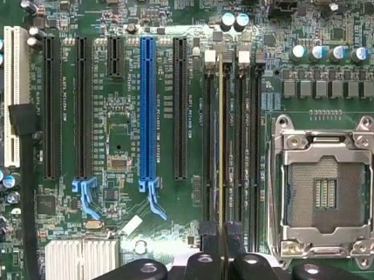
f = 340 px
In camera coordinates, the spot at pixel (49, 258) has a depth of 22.1 cm.
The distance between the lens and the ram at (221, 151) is 21.7 cm.
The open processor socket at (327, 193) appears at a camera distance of 22.5 cm.
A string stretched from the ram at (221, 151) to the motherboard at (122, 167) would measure 6.5 cm.
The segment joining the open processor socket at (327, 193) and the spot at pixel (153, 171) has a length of 11.5 cm.
